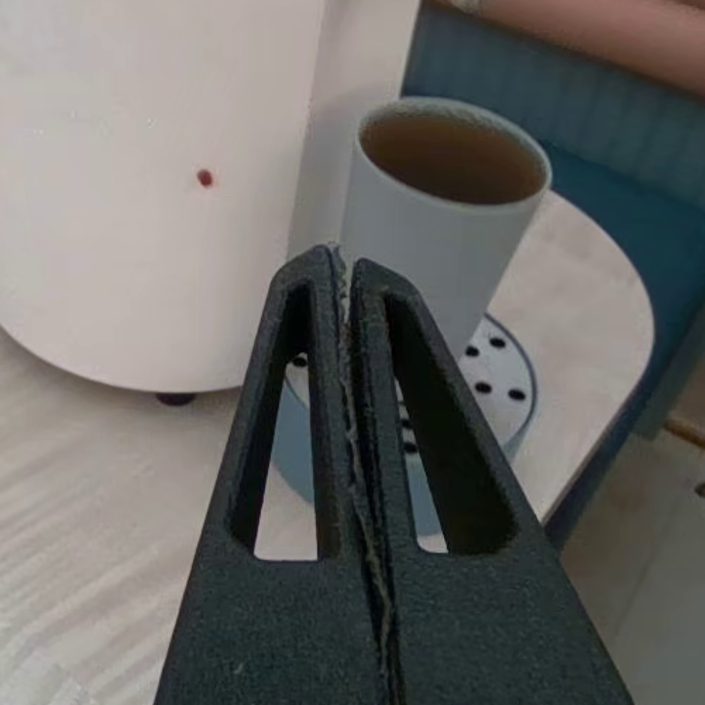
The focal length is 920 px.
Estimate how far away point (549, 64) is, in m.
1.296
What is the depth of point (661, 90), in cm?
122.7
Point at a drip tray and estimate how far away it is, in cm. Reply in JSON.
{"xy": [495, 363], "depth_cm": 42.8}
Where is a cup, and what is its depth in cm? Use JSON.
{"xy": [446, 169], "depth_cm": 38.3}
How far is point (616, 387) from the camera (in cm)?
49.3
